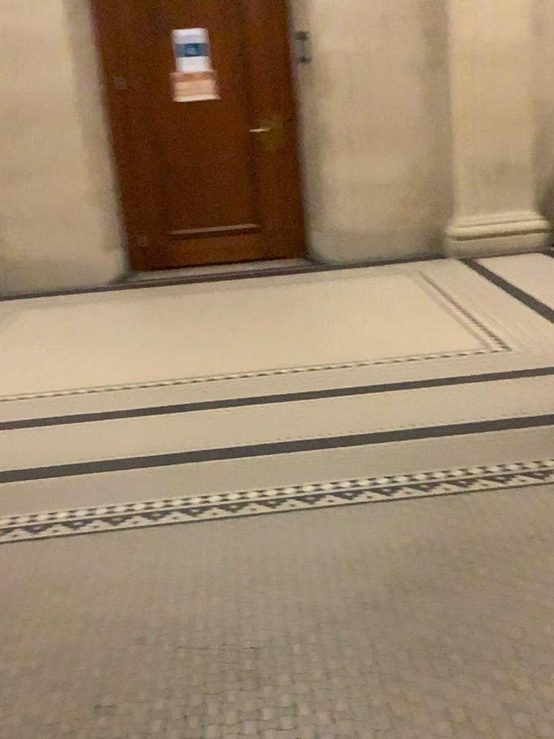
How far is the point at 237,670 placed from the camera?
217 cm

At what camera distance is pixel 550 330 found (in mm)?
4726

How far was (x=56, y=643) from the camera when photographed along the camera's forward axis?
2366 millimetres

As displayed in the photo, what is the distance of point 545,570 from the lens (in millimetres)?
2488

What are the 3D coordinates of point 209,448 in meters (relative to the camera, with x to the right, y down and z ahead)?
(-0.25, 0.30, 3.60)

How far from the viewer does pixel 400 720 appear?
6.36 ft

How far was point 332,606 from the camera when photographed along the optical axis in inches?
94.8

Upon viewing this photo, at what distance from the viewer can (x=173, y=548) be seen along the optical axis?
2827 mm

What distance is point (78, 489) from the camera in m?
3.34

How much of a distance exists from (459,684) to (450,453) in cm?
138

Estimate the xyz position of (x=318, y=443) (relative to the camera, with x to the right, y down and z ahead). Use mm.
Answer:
(155, 274, 3549)

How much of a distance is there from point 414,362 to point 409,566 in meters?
1.94

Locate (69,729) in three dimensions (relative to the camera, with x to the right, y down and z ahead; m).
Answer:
(-0.44, 0.76, 2.02)

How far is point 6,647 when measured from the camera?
2367 mm
